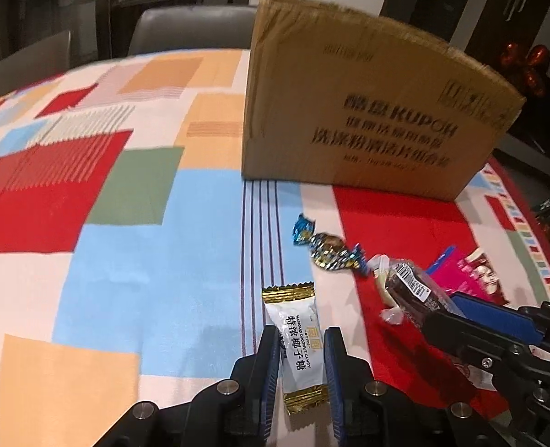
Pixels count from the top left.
- Say whether point <511, 305> is located less than 9 cm from the camera that shot this. Format: JSON
- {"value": false}
- I want to know how far point <199, 235> is from the camera. I need it in centimetres. A rough figure will do. Format: JSON
- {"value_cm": 20}
- Estimate the real-world distance between point <159, 343> and point <199, 235>. I need it in centimetres. A rough figure will do. Format: JSON
- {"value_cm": 8}
- Please tell me whether point <405, 189> or point <272, 105> is farther from the camera. Format: JSON
- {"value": "point <405, 189>"}
- How far is point <520, 235> from me, looking through this camera? I need it in centimetres. A rough figure will do. Format: JSON
- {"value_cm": 26}
- Which is at less depth: point <392, 293> or point <159, 343>? Format: JSON
- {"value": "point <392, 293>"}
